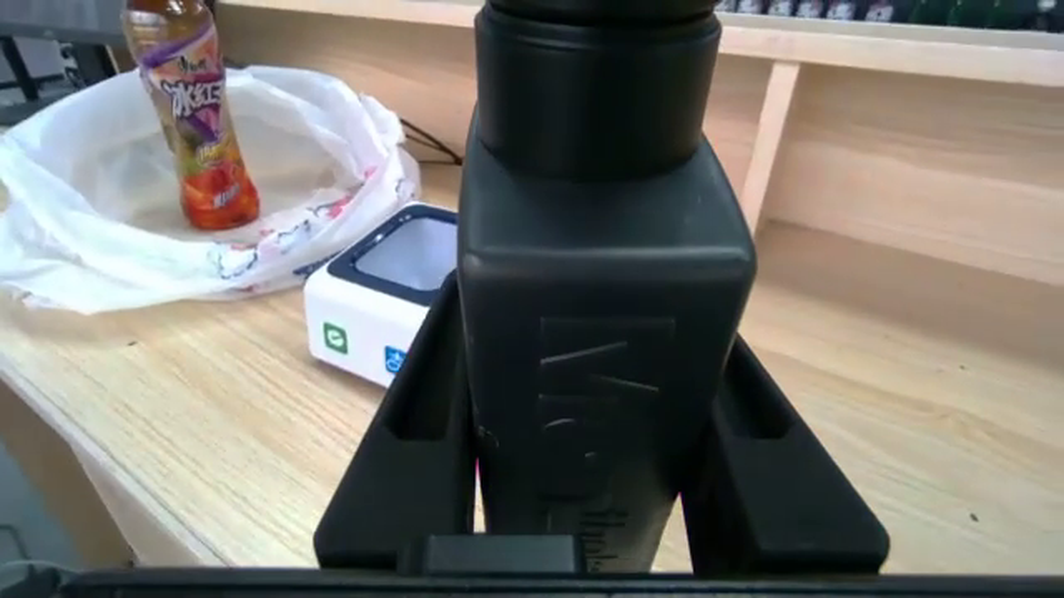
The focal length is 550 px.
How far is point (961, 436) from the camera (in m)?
0.30
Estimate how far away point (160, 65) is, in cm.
42.8
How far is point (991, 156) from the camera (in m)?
0.42
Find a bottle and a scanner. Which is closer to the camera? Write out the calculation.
Bottle: pixel (592, 316), depth ≈ 6.3 cm
Scanner: pixel (386, 299), depth ≈ 30.1 cm
Depths: 6.3 < 30.1
Closer: bottle
